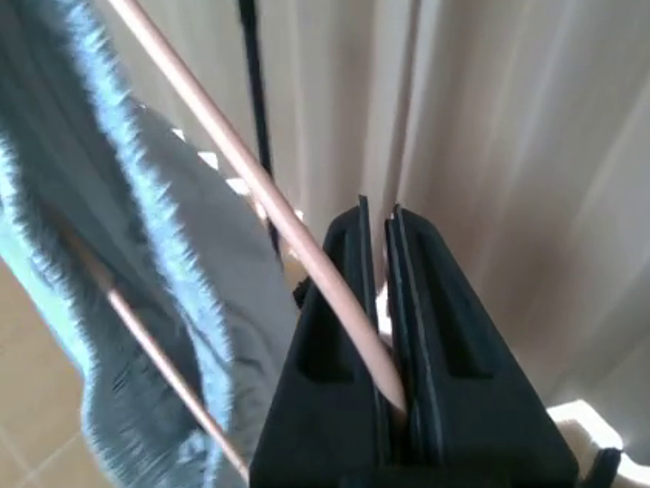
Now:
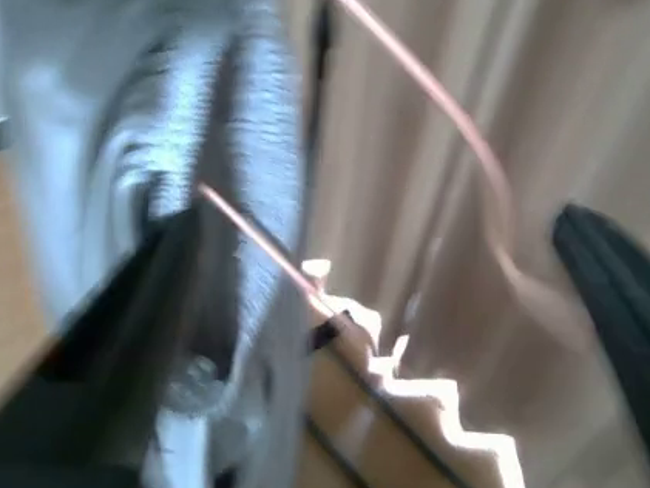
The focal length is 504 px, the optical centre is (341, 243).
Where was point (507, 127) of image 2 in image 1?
[457, 47]
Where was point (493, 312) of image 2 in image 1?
[472, 238]
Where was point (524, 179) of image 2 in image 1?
[482, 100]
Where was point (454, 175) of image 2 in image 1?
[411, 106]
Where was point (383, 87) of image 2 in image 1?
[322, 24]
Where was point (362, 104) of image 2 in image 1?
[303, 46]
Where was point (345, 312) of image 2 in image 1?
hidden
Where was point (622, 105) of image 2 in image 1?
[573, 4]
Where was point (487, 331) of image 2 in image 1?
[469, 257]
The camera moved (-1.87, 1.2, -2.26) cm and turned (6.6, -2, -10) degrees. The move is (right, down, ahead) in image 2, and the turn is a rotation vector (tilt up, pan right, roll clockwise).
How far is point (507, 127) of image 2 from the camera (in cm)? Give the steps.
Match in image 1: (457, 47)
Lens distortion: small
Without the rotation = (457, 47) rotated by (-6.6, 2, 10) degrees = (498, 133)
Parallax in x = 498 - 507 = -9 px, too small to triangulate
Depth by eye ≈ 64.9 cm
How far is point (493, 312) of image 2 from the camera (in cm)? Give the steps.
Match in image 1: (472, 238)
Lens distortion: small
Without the rotation = (472, 238) rotated by (-6.6, 2, 10) degrees = (486, 321)
Parallax in y = 321 - 312 = 9 px, too small to triangulate
Depth by eye ≈ 90.5 cm
